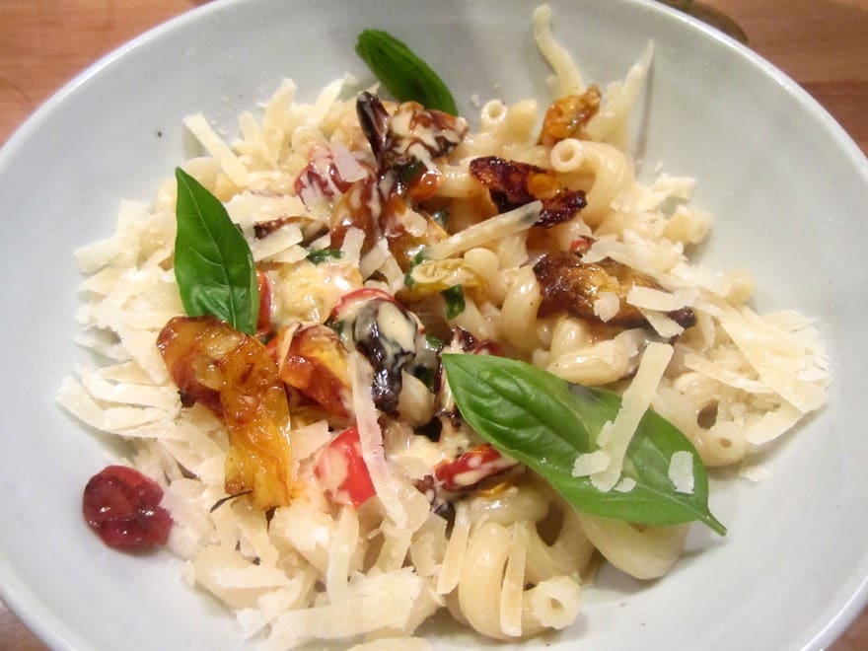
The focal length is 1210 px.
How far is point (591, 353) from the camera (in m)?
0.236
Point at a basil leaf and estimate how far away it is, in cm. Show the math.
Position in the image: (571, 433)
Endpoints: (443, 364), (725, 528)
Span in pixels = √((725 − 443)² + (528 − 364)²) = 326 px
Real span ≈ 5.9 cm
Depth = focal length × real span / span in pixels = 1210 × 5.9 / 326 = 21.9 cm
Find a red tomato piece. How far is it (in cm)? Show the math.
Position in the image: (125, 509)
Endpoints: (91, 477), (165, 543)
Span in pixels = √((165 − 91)² + (543 − 477)²) = 99 px
Real span ≈ 1.9 cm
Depth = focal length × real span / span in pixels = 1210 × 1.9 / 99 = 23.2 cm
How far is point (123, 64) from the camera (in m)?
0.268
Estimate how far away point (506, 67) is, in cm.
29.4
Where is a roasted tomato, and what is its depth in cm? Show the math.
Position in the image: (236, 401)
Endpoints: (188, 317), (287, 502)
Span in pixels = √((287 − 188)² + (502 − 317)²) = 210 px
Real span ≈ 3.9 cm
Depth = focal length × real span / span in pixels = 1210 × 3.9 / 210 = 22.5 cm
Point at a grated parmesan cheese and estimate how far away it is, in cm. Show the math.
Position in the image: (630, 412)
Endpoints: (599, 489), (662, 343)
Span in pixels = √((662 − 599)² + (489 − 343)²) = 159 px
Real span ≈ 2.9 cm
Depth = focal length × real span / span in pixels = 1210 × 2.9 / 159 = 22.1 cm
